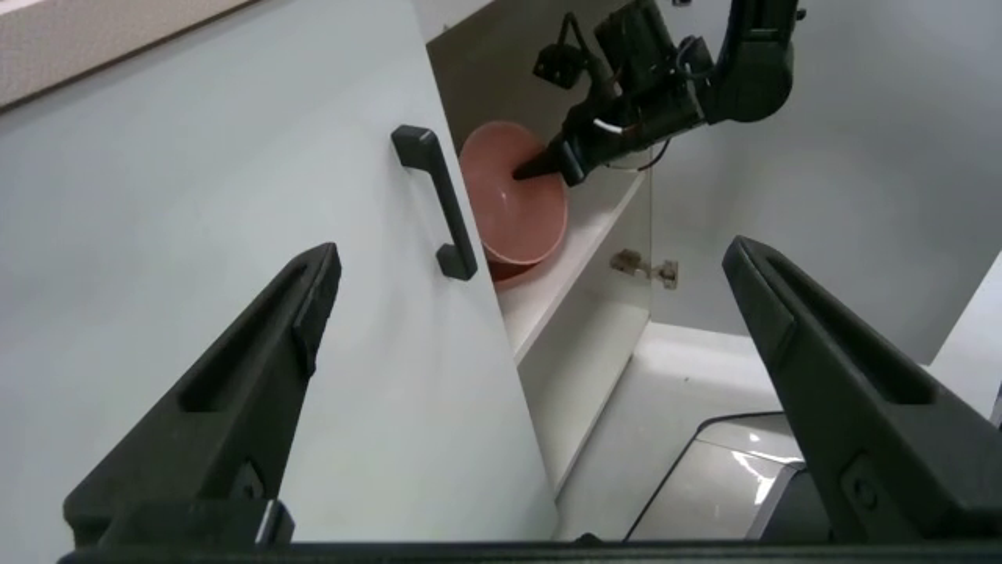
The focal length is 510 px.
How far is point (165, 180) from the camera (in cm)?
16.5
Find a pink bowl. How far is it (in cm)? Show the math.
Location: (520, 206)
Opposite edges: (497, 120), (536, 262)
Size in pixels = sqrt((536 - 497)^2 + (262 - 120)^2) = 147 px
Physical size: about 15.1 cm
Distance from the camera = focal length * physical size / size in pixels = 510 * 15.1 / 147 = 52.4 cm
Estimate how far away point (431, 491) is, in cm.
34.6
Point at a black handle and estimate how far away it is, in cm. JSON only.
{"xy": [415, 140], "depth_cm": 25.3}
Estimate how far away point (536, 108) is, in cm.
68.7
